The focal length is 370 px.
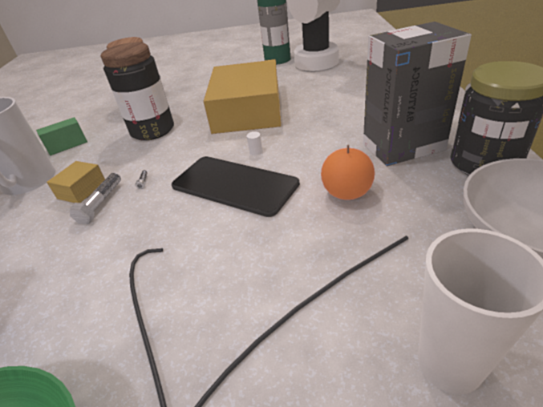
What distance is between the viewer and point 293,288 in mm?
353

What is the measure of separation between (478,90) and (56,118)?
71.9 centimetres

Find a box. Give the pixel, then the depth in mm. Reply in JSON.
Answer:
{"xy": [243, 97], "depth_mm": 570}

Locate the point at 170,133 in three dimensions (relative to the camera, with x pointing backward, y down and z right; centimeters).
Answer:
(-62.8, -11.7, -16.9)

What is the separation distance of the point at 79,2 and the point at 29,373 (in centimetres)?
109.6

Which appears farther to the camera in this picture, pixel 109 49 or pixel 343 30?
pixel 343 30

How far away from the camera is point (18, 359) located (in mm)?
328

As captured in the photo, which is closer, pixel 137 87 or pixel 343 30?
pixel 137 87

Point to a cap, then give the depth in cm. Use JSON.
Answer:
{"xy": [254, 143], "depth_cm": 53.2}

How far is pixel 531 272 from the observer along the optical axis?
21.7 cm

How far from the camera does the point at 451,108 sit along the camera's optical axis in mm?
460

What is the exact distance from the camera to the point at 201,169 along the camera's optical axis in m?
0.516

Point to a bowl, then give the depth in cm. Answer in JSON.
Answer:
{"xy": [538, 207], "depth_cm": 39.1}

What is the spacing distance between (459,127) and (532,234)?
144 millimetres

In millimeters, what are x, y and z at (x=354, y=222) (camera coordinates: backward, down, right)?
(-412, 21, 92)

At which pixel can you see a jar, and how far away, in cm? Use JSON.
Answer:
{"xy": [138, 90], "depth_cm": 56.0}

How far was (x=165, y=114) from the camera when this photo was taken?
0.607m

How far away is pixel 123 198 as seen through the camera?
1.634 feet

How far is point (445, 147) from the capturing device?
1.627 ft

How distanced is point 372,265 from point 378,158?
0.188m
